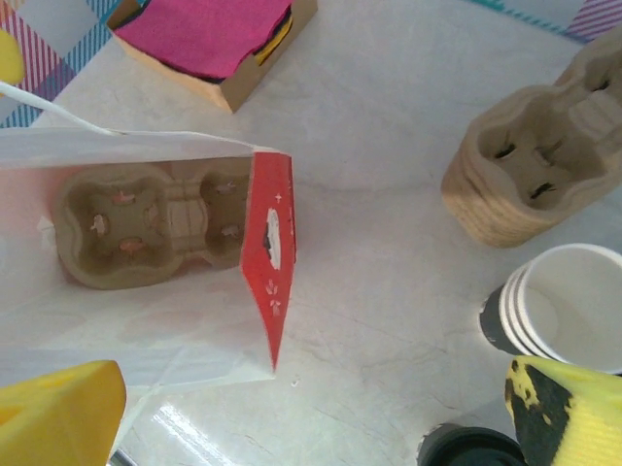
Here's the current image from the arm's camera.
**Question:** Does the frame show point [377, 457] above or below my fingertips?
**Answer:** below

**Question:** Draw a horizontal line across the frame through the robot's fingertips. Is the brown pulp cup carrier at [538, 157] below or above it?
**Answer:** above

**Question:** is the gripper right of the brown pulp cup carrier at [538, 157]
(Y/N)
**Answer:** N

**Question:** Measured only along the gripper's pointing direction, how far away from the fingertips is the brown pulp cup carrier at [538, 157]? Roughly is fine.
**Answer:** ~27 cm

